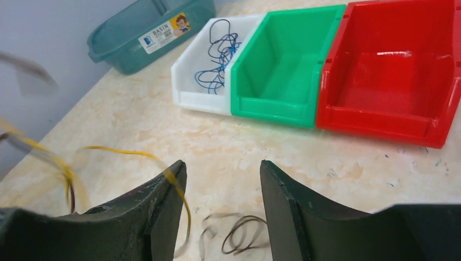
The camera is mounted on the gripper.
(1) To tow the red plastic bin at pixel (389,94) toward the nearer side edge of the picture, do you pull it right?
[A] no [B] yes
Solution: B
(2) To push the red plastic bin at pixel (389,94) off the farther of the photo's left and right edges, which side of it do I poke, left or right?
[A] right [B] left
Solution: A
